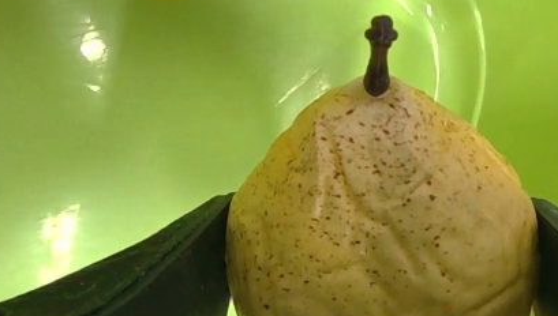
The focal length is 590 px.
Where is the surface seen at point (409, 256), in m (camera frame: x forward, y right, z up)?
(0.105, 0.024, -0.018)

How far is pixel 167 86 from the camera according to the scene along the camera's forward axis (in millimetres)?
180

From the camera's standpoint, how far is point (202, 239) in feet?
0.400

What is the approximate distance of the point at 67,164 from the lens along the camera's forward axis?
0.575 feet

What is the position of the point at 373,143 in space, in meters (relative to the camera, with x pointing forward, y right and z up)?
(0.110, 0.018, 0.003)

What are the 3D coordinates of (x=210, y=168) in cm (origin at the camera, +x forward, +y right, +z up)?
(19.3, -2.0, -0.3)

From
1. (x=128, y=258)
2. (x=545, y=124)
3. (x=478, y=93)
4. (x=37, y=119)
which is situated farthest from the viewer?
(x=478, y=93)

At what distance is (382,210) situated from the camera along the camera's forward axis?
0.106 metres

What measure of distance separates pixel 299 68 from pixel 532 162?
8.8cm

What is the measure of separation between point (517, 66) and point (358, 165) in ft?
0.381

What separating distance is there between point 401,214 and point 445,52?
4.97 inches

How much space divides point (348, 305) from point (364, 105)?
38 mm

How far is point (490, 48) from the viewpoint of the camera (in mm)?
204

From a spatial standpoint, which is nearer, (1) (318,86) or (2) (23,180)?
(2) (23,180)

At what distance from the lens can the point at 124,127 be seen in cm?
17.9

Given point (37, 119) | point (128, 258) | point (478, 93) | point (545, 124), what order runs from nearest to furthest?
1. point (128, 258)
2. point (37, 119)
3. point (545, 124)
4. point (478, 93)

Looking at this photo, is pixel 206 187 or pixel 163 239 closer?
pixel 163 239

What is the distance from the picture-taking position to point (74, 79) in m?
0.169

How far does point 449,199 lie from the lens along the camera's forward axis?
10.7cm

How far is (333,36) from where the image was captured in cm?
19.7

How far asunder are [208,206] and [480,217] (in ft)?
0.204

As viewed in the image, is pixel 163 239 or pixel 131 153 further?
pixel 131 153
